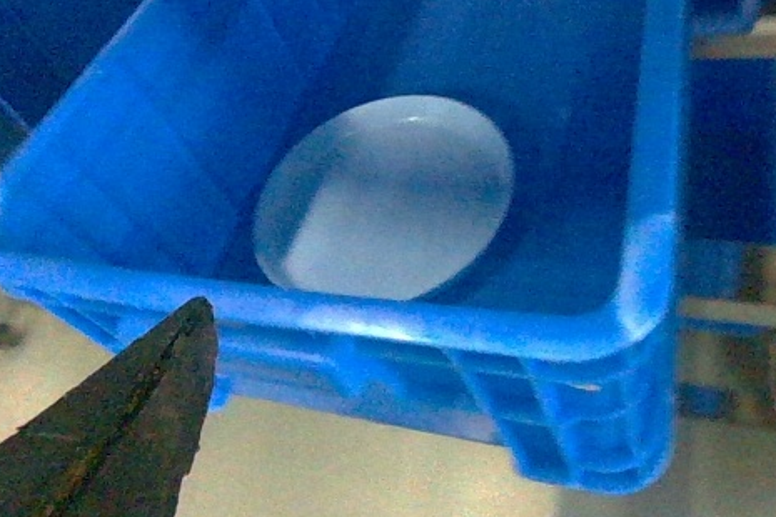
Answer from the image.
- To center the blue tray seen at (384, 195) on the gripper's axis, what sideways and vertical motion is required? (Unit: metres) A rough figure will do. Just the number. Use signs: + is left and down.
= (0.05, 0.18)
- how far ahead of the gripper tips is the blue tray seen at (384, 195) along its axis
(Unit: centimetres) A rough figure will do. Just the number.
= 33
